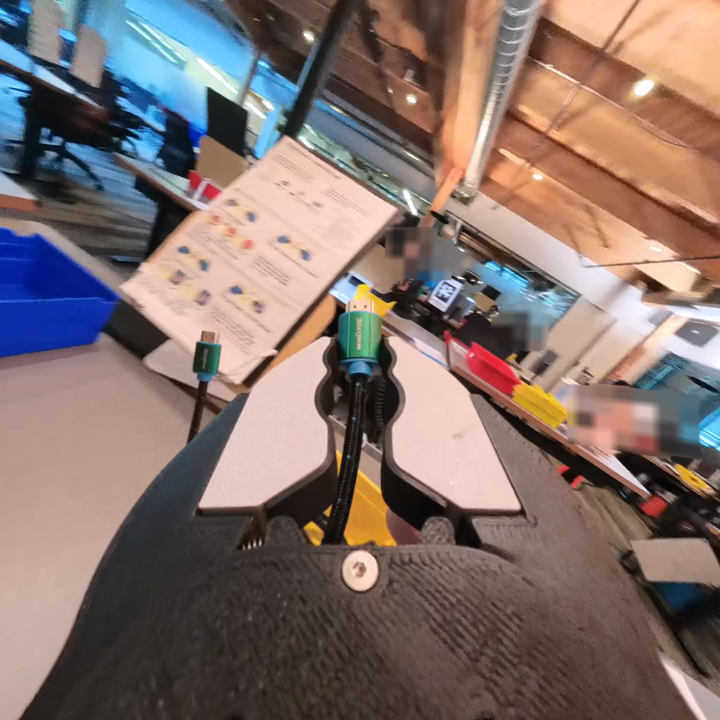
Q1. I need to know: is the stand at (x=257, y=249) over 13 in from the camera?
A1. Yes.

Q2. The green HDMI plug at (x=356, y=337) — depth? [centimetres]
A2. Around 13.1 cm.

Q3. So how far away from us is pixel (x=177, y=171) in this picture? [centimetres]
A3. Around 376.7 cm.

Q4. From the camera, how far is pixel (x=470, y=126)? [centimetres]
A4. Around 401.2 cm.

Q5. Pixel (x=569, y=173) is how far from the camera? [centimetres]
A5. Around 433.2 cm.

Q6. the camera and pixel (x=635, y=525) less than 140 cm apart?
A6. No.

